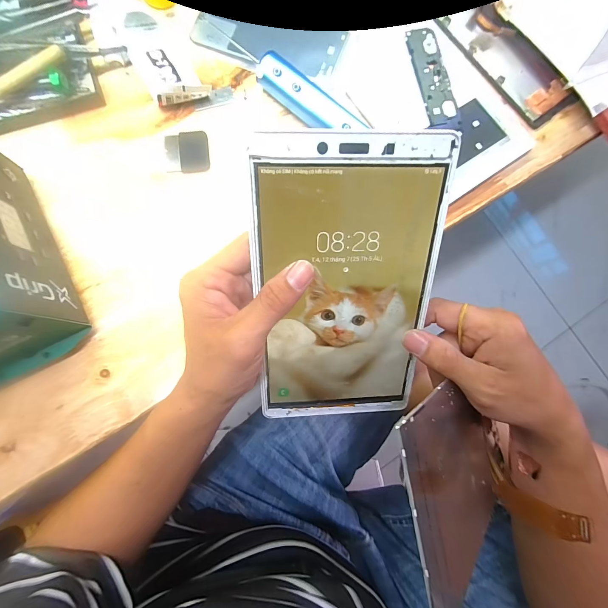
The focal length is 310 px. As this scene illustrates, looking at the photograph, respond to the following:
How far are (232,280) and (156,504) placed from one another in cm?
19.2

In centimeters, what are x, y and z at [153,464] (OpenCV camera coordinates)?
(-10.6, 11.3, 21.6)

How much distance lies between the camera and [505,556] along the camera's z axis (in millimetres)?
325

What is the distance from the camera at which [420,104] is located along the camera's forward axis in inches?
11.57

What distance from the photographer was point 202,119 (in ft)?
0.926

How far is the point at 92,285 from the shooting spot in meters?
0.254

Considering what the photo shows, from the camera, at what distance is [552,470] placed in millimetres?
229

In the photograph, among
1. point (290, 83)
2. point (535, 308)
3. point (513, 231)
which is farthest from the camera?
point (513, 231)

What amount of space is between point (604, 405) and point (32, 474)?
1.325m

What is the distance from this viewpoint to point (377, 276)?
203 mm

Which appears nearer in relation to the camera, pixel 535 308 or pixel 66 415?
pixel 66 415

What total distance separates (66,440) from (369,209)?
275 mm

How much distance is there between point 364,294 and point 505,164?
0.212 metres

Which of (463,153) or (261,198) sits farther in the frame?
(463,153)

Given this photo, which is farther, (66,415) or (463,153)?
(463,153)

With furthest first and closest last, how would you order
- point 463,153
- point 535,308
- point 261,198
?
point 535,308 → point 463,153 → point 261,198

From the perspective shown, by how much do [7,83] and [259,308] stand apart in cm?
29.5

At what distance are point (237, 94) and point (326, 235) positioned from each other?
0.198m

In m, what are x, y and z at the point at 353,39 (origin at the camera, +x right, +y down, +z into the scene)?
(0.047, -0.251, 0.293)

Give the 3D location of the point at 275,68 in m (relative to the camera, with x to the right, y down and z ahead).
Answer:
(-0.024, -0.200, 0.261)

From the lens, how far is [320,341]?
0.222 metres

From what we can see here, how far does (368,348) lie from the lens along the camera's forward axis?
229 millimetres

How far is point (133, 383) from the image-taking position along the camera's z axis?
0.245 meters
